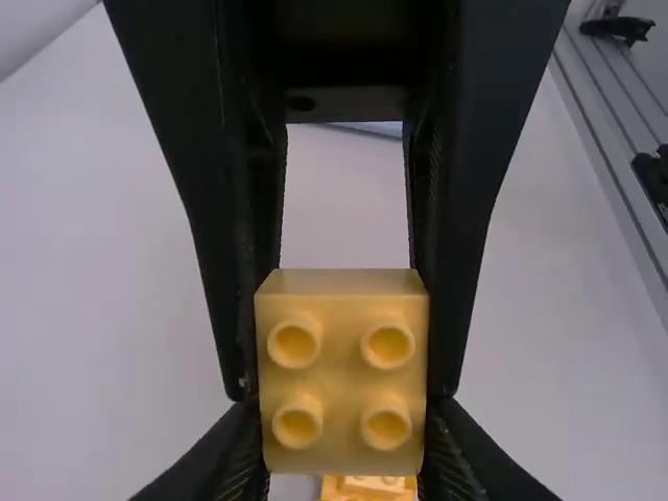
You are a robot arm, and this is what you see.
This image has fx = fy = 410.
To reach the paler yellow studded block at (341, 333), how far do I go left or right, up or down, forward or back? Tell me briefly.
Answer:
0.0 inches left, 1.1 inches up and 0.5 inches back.
